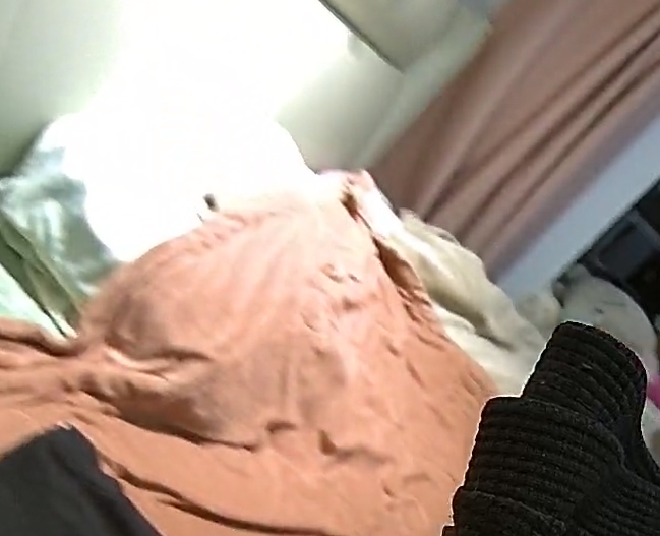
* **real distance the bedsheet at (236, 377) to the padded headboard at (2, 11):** 42 cm.
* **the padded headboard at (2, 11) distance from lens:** 47 cm.
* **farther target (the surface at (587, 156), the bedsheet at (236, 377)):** The surface at (587, 156).
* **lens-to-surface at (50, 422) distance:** 48 cm.
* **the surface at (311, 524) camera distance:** 59 cm.
